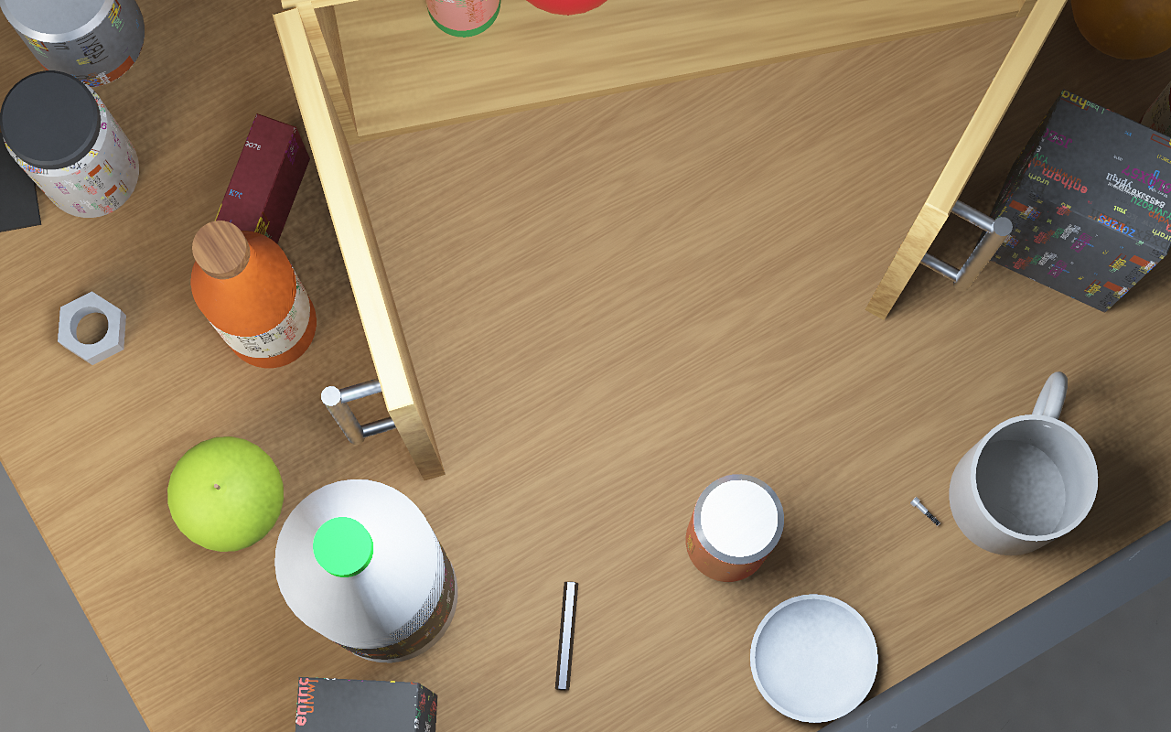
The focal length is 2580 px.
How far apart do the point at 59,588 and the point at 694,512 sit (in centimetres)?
113.1

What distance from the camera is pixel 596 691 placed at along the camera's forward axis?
1.622 m

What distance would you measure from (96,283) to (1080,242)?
2.049 ft

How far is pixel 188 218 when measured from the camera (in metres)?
1.672

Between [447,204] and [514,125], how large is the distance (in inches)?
2.67

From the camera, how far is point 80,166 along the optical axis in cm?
155.6

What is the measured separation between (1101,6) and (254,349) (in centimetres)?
57.4

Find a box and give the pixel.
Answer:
(265, 178)

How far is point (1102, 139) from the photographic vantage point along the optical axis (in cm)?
149.2

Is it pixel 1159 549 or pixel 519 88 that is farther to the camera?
pixel 519 88

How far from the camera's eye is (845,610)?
1.614m

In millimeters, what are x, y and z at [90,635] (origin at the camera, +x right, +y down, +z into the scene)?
(-474, 258, 2471)

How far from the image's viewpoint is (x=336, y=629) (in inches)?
54.67

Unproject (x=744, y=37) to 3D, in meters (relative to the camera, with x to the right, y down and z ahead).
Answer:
(0.103, -0.213, 1.676)

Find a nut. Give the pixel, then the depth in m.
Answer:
(80, 311), 1.646 m

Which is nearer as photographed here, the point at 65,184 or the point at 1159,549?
the point at 1159,549

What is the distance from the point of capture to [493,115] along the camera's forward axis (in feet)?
5.512

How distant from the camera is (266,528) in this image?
5.244 ft
